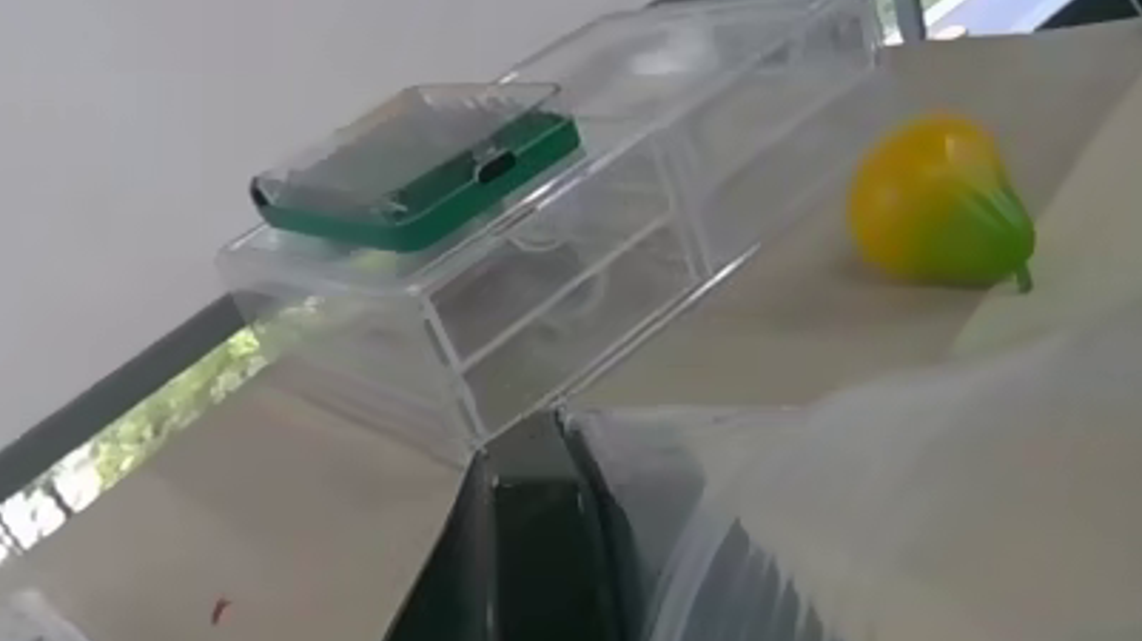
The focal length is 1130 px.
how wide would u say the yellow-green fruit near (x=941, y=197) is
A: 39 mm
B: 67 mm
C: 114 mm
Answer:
B
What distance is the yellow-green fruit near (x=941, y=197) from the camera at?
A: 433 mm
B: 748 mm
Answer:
A
